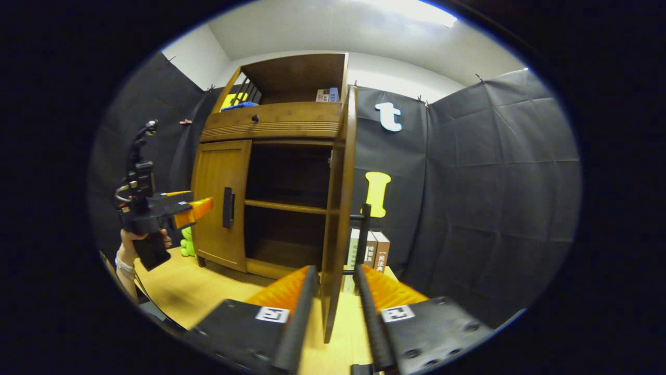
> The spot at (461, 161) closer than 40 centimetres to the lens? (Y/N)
N
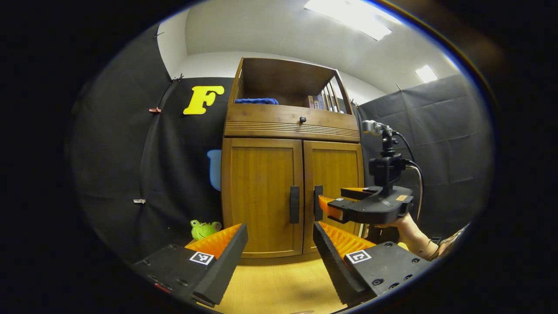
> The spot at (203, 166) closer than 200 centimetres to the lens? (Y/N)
Y
